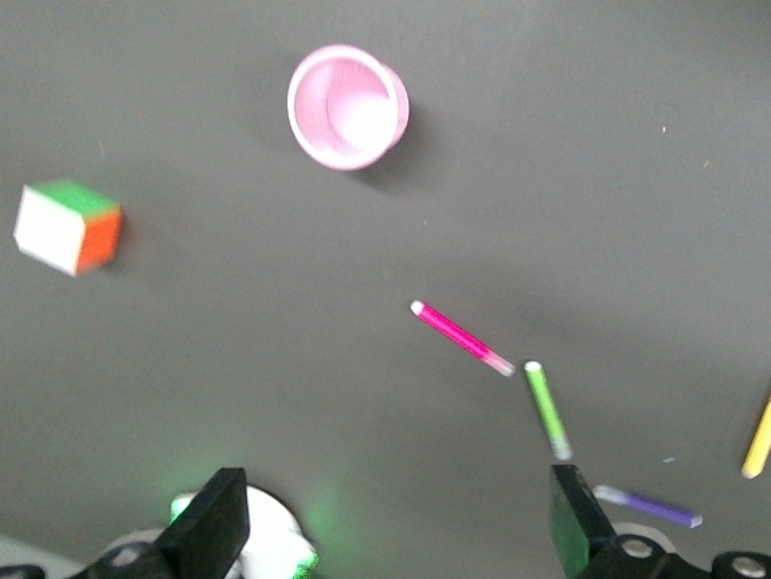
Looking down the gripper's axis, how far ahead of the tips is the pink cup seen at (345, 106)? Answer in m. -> Roughly 0.36 m.
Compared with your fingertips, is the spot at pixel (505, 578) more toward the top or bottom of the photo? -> Bottom.
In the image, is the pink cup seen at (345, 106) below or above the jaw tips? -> Above.
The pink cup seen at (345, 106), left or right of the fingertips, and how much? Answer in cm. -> 8 cm left.
